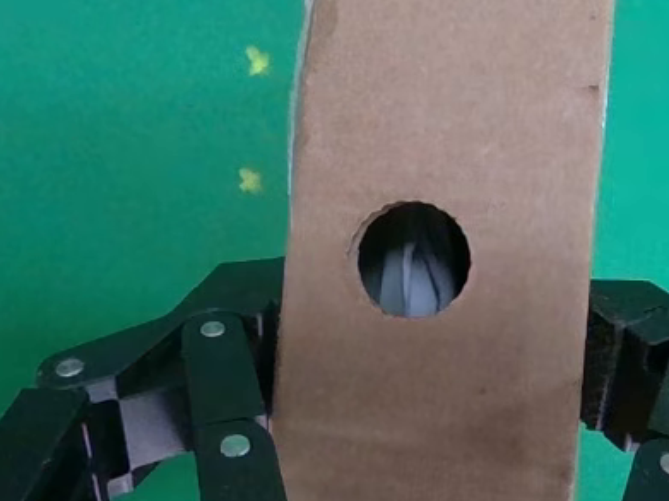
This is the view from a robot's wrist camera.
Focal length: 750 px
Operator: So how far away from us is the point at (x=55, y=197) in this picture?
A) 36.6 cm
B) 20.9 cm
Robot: A) 36.6 cm
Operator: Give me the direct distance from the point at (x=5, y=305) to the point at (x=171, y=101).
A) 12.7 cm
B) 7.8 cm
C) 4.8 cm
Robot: A) 12.7 cm
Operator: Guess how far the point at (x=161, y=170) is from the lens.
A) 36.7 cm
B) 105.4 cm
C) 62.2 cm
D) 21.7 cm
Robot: A) 36.7 cm
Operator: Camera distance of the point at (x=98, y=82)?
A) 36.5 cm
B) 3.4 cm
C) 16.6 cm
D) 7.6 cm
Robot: A) 36.5 cm
